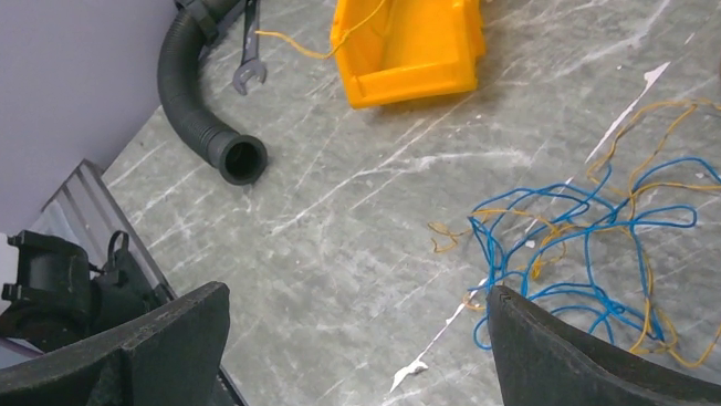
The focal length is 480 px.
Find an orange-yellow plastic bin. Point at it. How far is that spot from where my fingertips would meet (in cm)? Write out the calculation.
Where the fingertips would meet: pixel (356, 295), depth ~ 14.9 cm
Orange-yellow plastic bin: pixel (396, 51), depth ~ 48.8 cm
Ahead = object depth - fingertip depth = 48.8 - 14.9 = 33.9 cm
Right of the fingertips ~ 2.8 cm
Down from the fingertips ~ -20.5 cm
Total distance = sqrt(ahead**2 + right**2 + down**2) = sqrt(33.9**2 + 2.8**2 + (-20.5)**2) = 39.7 cm
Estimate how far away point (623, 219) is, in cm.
33.8
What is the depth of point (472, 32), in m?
0.40
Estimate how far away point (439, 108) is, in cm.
44.2
